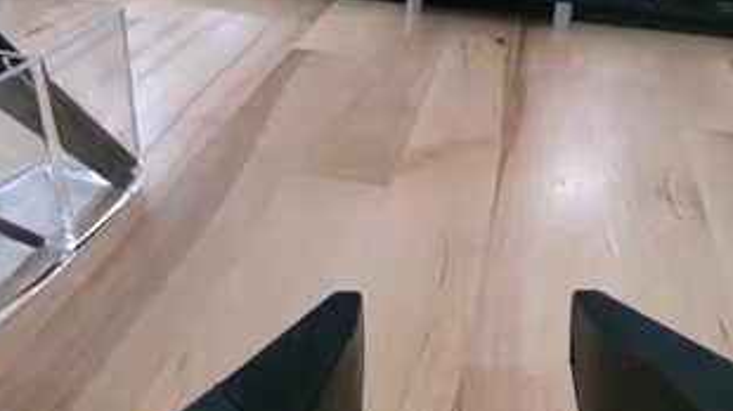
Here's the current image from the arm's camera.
<question>How much farther than pixel <360, 131> is pixel <22, 12> from the camera?
(A) 0.066 metres (B) 0.133 metres (C) 0.537 metres (D) 0.267 metres</question>
<answer>(B)</answer>
<question>From where this photo was taken, how far away is pixel <649, 232>?
(A) 1.141 metres (B) 0.602 metres (C) 2.164 metres (D) 0.317 metres</question>
<answer>(D)</answer>
<question>distance pixel <649, 232> and pixel <585, 76>
(A) 0.171 metres (B) 0.091 metres</question>
<answer>(A)</answer>
